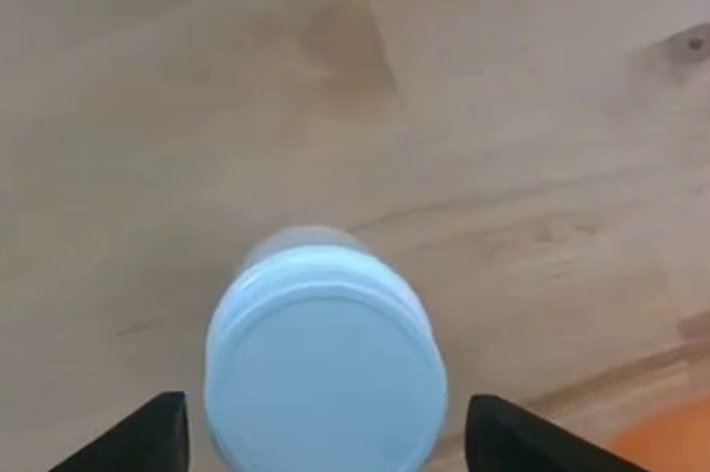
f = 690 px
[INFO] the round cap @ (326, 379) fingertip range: 0.5 in
